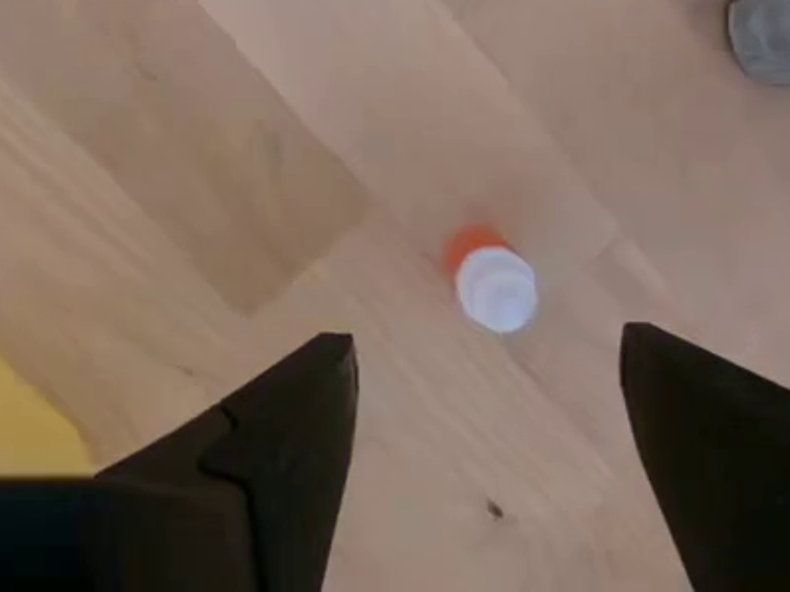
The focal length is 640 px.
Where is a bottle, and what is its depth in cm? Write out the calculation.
Pixel: (495, 281)
Edge pixels: (463, 308), (516, 254)
Apparent size = √((516 - 463)² + (308 - 254)²) = 76 px
True size ≈ 1.6 cm
Distance = focal length × true size / apparent size = 640 × 1.6 / 76 = 13.5 cm
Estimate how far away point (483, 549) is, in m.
0.191
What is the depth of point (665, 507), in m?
0.091
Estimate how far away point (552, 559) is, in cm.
19.4
